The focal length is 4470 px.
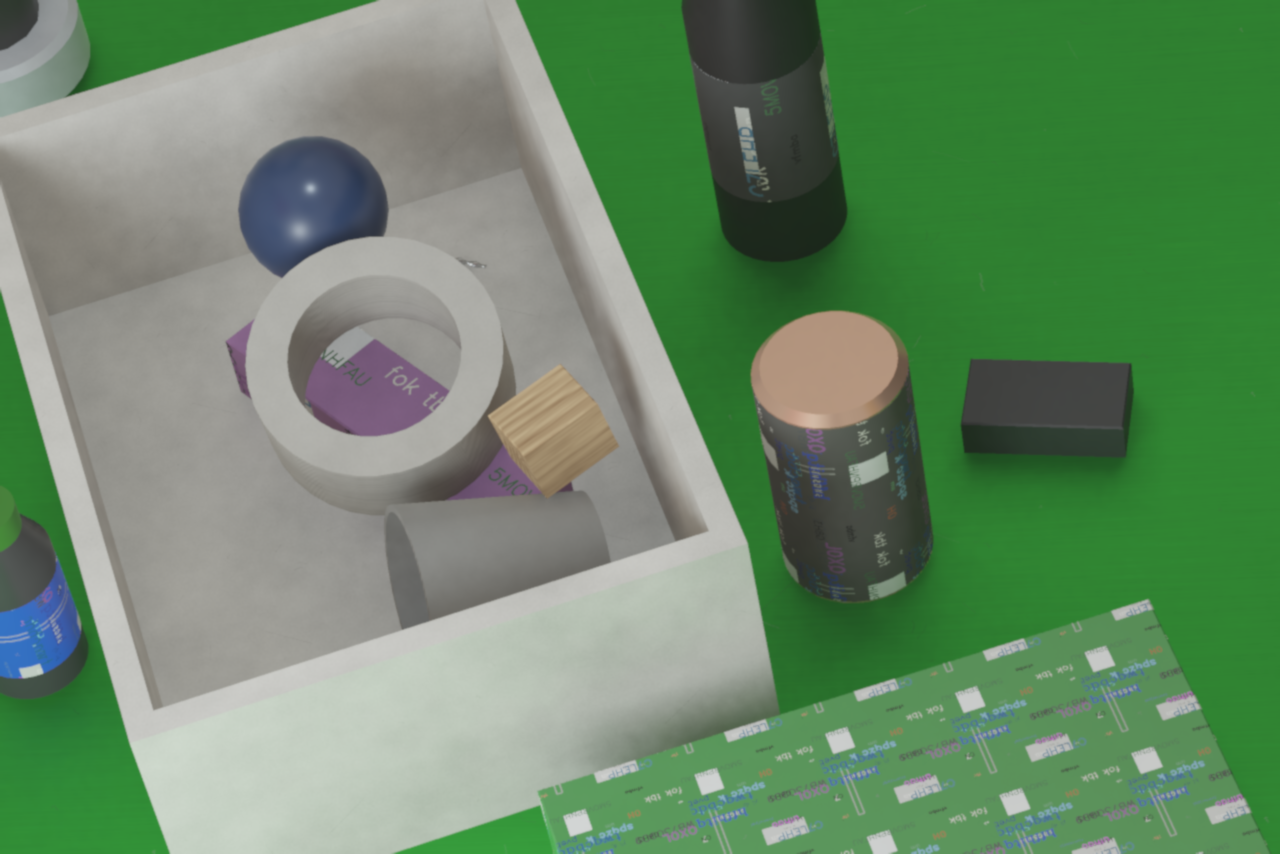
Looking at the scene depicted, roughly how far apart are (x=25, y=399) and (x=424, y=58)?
0.24 m

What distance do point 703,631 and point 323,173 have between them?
28.5cm

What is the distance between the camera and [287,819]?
1843mm

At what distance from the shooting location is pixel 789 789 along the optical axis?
70.92 inches

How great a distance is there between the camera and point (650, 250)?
2.09 meters

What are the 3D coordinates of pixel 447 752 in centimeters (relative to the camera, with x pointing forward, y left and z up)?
(184.3, 7.9, -13.4)

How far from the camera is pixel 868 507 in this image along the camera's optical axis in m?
1.88

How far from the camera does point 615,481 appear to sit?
1996 millimetres

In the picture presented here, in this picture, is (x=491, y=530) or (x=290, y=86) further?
(x=290, y=86)

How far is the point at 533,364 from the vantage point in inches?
80.73

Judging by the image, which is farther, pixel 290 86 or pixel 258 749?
pixel 290 86

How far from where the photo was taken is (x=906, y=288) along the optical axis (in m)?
2.05

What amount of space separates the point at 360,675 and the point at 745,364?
317 millimetres

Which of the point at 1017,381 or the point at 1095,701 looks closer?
the point at 1095,701

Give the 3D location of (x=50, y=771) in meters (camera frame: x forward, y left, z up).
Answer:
(1.934, 0.255, -0.149)

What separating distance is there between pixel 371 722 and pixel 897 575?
250mm

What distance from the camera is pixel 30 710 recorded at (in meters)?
1.96
